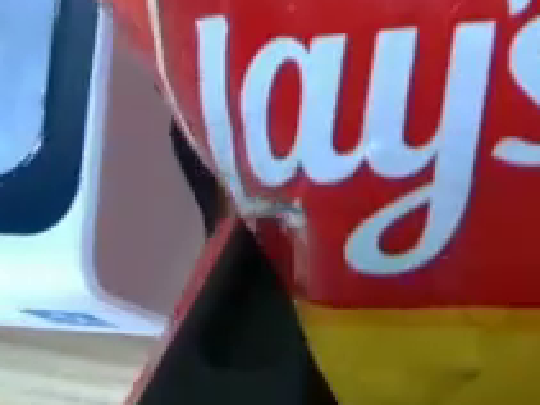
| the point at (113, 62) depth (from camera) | 0.175 meters |
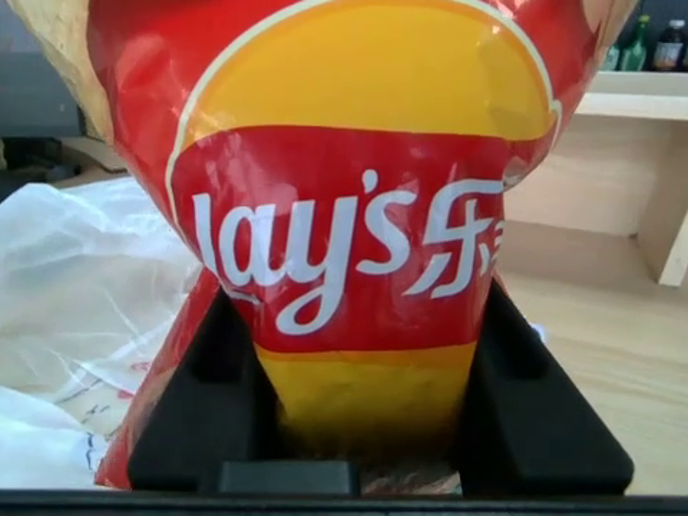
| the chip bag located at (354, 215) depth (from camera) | 0.066 meters |
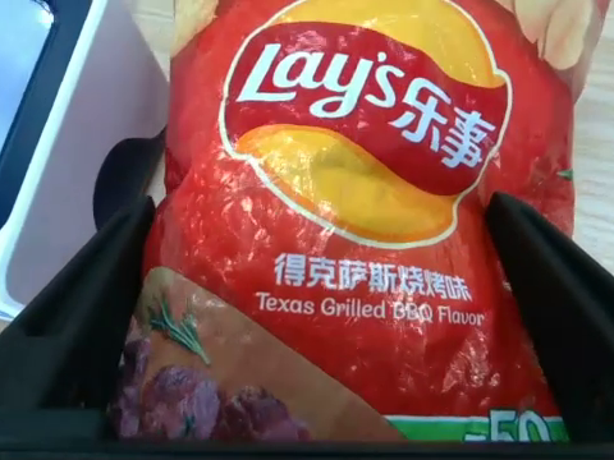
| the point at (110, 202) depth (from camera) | 0.139 meters |
